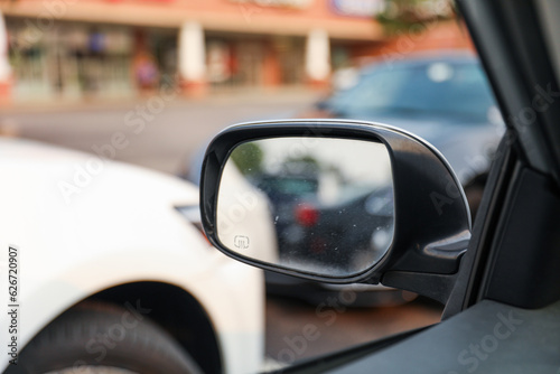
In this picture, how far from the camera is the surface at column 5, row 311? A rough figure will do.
88cm
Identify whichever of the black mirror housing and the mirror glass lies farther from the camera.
The mirror glass
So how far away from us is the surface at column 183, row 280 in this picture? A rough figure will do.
107cm
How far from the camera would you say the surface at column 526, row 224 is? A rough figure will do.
72cm
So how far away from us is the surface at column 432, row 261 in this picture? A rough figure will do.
69cm
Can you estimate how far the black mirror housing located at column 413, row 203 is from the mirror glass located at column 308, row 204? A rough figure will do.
18cm
